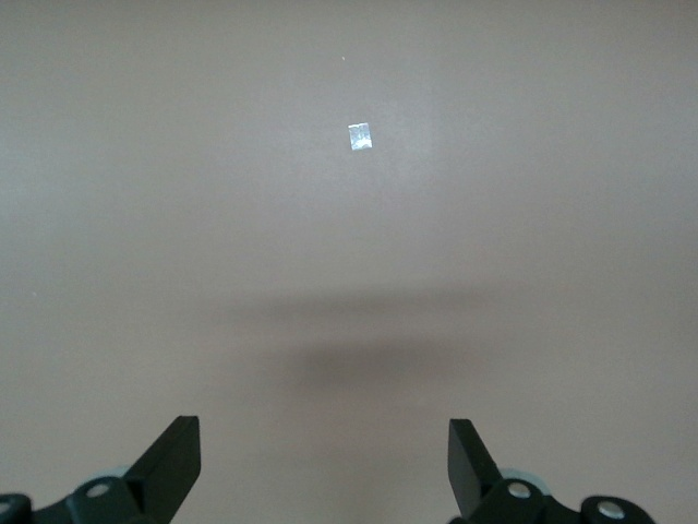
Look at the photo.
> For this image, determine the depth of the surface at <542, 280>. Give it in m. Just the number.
0.533
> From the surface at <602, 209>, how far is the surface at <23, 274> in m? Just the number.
0.754
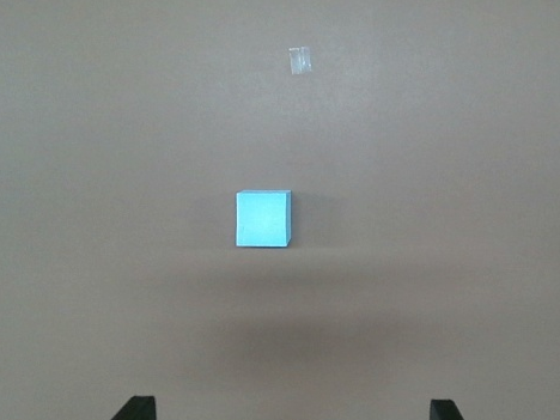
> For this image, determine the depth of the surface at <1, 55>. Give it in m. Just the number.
0.606
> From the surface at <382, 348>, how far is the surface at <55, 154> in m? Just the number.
0.490
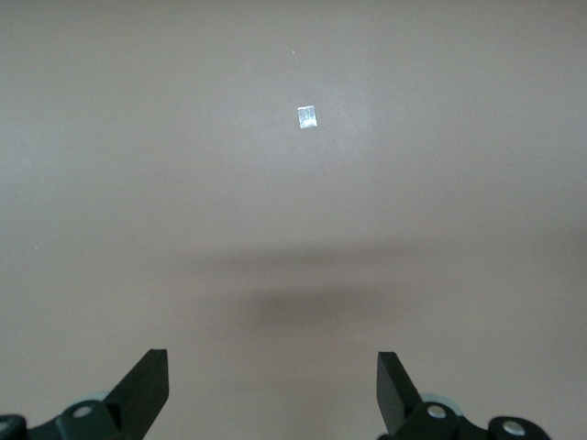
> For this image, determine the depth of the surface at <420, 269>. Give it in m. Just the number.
0.543
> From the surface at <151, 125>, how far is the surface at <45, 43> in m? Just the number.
0.196
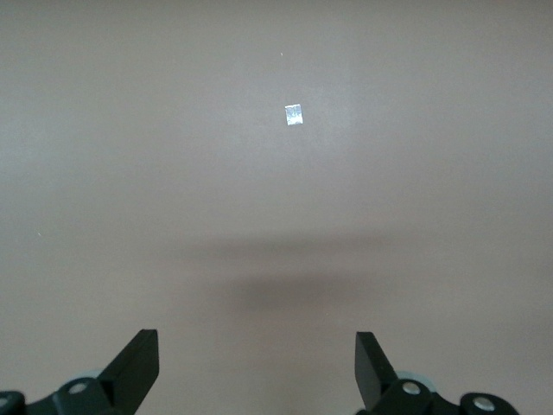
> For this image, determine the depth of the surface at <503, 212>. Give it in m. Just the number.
0.530
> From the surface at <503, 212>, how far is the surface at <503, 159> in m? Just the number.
0.083
